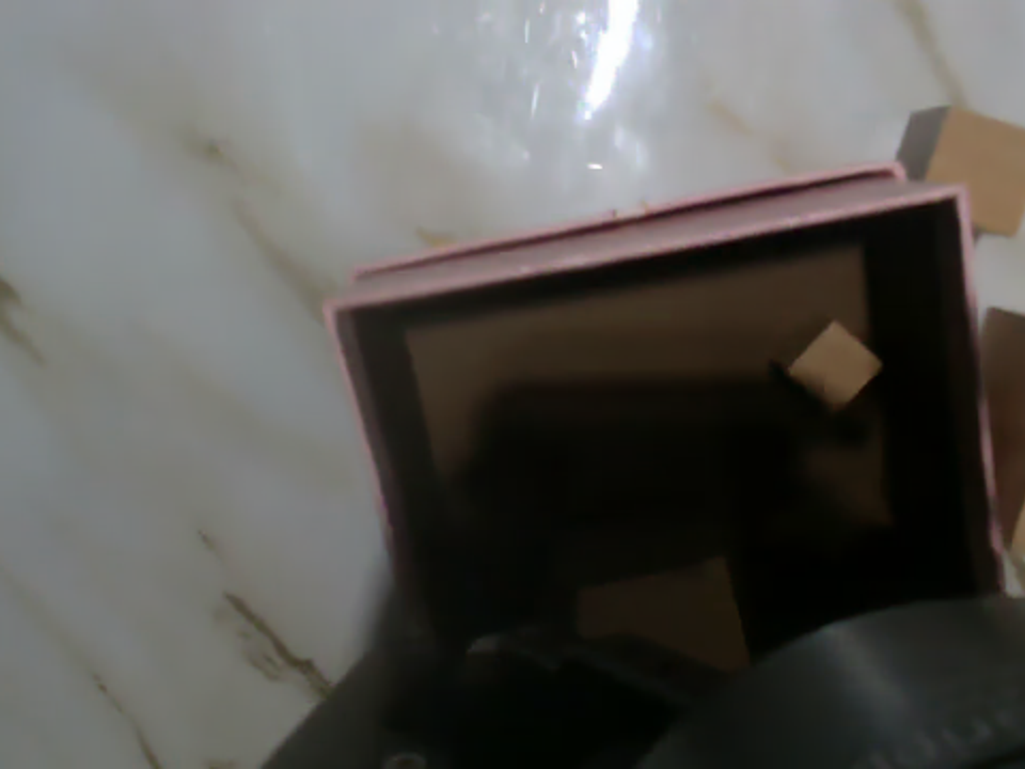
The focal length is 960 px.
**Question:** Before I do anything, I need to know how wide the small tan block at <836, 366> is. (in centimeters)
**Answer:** 1.9cm

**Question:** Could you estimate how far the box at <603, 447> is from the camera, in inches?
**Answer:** 11.9in

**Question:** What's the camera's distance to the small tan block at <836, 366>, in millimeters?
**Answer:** 273mm

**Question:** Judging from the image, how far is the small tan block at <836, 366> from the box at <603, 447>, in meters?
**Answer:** 0.075m

